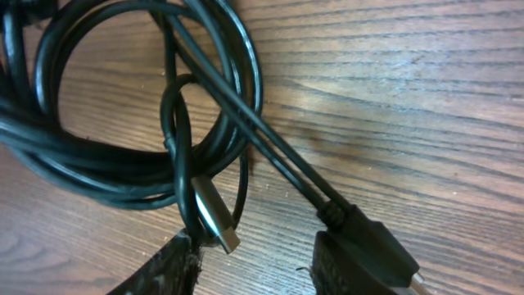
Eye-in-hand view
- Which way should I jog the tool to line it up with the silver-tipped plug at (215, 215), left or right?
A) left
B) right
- A)
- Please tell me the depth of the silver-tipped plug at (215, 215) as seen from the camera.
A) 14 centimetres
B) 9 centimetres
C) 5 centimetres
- B)
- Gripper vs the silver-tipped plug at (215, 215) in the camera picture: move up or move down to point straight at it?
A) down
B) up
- B)
